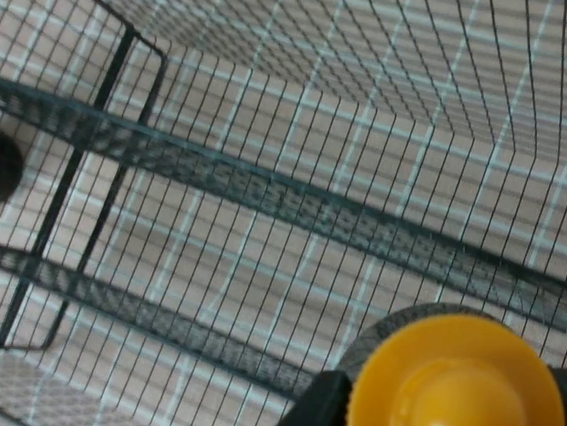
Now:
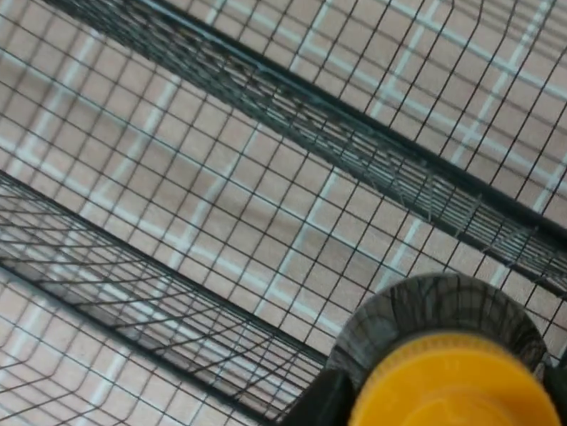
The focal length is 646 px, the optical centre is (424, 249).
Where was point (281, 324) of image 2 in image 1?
hidden
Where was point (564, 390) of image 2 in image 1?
on the gripper
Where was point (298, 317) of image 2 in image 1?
hidden
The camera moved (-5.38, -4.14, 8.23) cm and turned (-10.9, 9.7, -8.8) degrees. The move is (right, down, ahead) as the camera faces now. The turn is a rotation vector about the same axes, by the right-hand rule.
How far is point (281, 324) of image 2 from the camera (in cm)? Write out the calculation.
In image 1: hidden, so can't triangulate
Depth ≈ 32.9 cm
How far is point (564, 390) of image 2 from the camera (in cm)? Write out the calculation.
In image 1: it moves with the camera, so can't triangulate
Depth ≈ 10.3 cm
